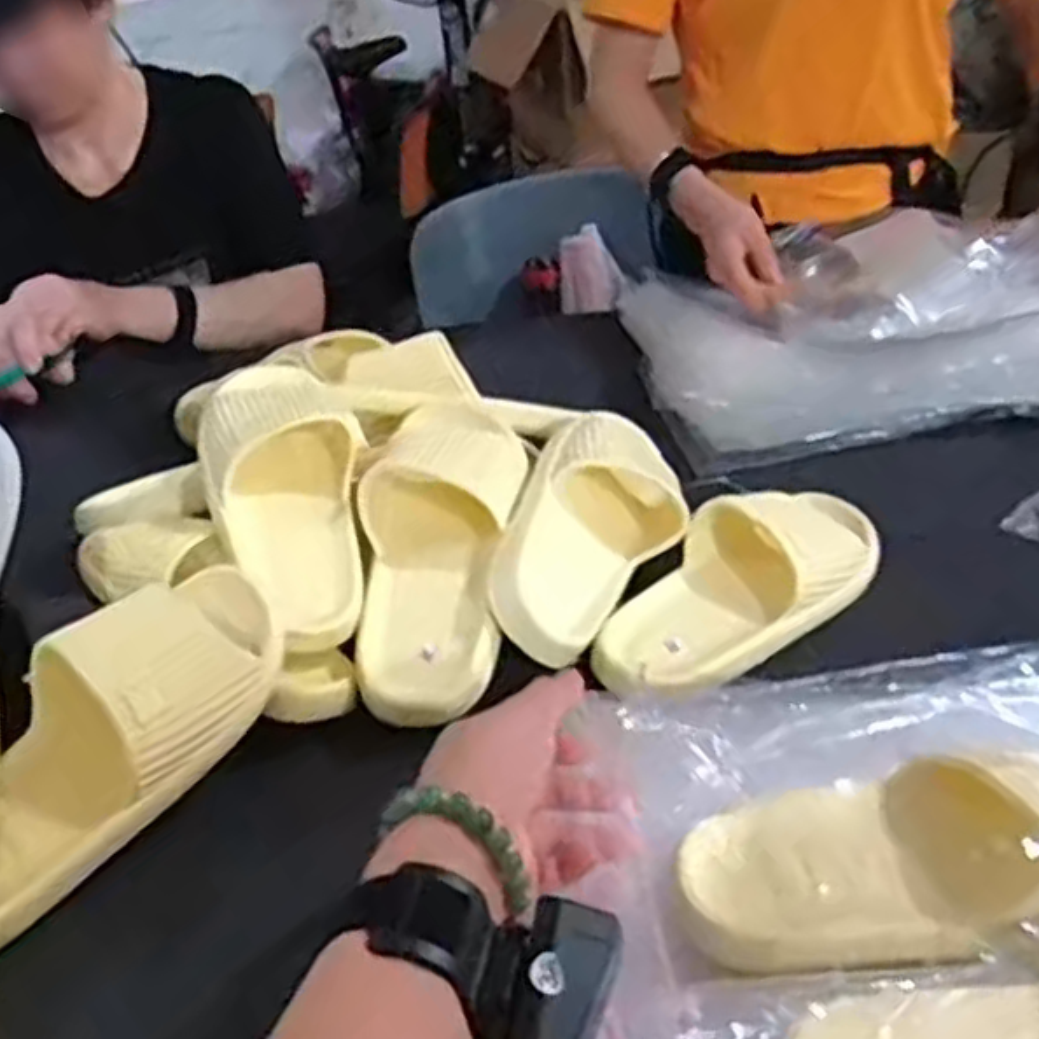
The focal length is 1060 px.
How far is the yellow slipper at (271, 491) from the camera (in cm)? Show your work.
Opposite edges: (288, 366), (288, 653)
True size parallel to the image plane ≈ 19.7 cm
Size in the image = 653 - 366 = 287 px
Depth = focal length × true size / size in the image = 1060 × 19.7 / 287 = 72.8 cm
